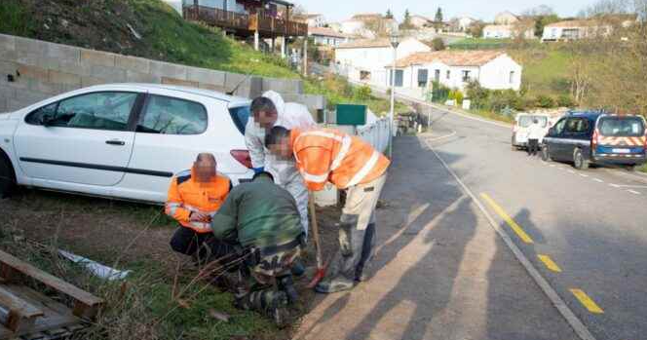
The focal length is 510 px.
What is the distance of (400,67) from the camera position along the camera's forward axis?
6464 cm

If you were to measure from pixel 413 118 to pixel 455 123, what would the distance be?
7.39 metres

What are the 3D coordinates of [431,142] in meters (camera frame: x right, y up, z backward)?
(5.34, 1.35, -25.25)

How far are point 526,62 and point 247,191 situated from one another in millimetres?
66816

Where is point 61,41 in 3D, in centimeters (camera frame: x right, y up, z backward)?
(-570, 281, -1135)

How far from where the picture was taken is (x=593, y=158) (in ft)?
49.5

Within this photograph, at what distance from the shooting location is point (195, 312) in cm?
394

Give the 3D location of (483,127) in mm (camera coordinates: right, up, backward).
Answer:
(11718, 3132, -37140)

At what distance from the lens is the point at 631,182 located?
12.9 metres

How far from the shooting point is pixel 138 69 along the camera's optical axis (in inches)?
357

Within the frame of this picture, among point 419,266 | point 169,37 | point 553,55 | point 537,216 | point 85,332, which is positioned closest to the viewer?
point 85,332

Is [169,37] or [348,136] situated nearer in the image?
[348,136]

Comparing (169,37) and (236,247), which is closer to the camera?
(236,247)

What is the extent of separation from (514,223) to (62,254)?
6.31 meters

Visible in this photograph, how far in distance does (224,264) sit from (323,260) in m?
1.52

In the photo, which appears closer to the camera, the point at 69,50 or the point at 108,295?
the point at 108,295

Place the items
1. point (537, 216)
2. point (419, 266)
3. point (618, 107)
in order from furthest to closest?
point (618, 107)
point (537, 216)
point (419, 266)

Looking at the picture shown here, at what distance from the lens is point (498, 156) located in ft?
63.4

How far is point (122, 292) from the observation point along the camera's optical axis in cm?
334

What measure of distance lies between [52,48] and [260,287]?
713 centimetres

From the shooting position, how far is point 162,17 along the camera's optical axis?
838 inches

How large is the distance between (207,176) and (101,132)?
2.33 metres

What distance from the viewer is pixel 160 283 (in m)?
4.14
